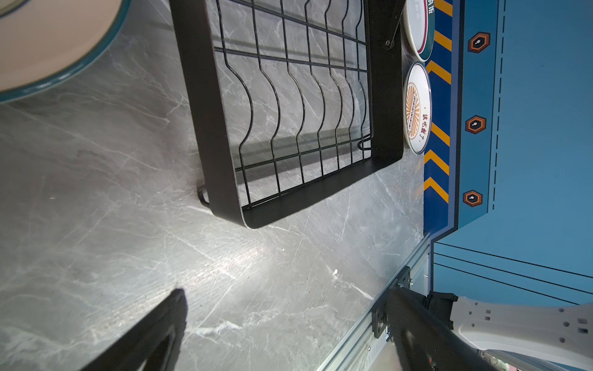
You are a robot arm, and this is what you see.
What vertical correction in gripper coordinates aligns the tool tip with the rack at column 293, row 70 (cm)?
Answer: 8.8cm up.
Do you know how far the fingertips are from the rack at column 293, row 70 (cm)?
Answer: 22.5cm.
